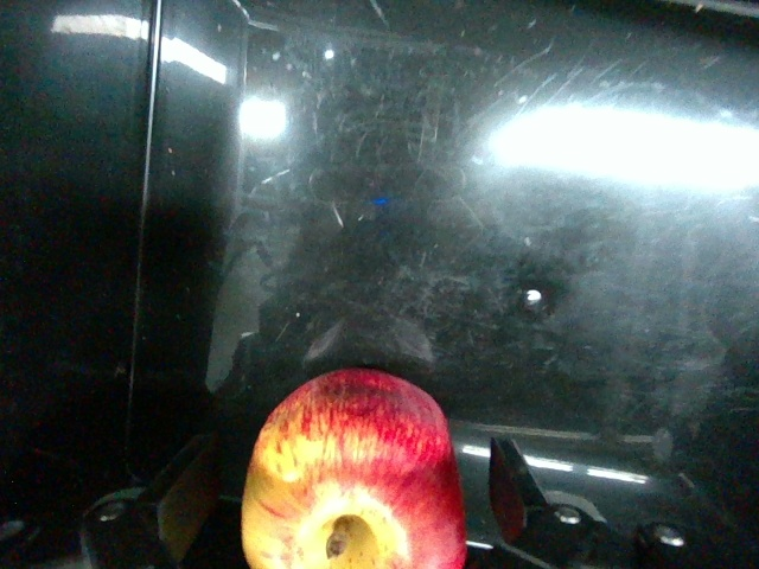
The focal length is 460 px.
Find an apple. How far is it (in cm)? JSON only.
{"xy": [354, 485], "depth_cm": 11.6}
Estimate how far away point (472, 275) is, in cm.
17.1
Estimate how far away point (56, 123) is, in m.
0.127
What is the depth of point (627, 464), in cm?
18.4
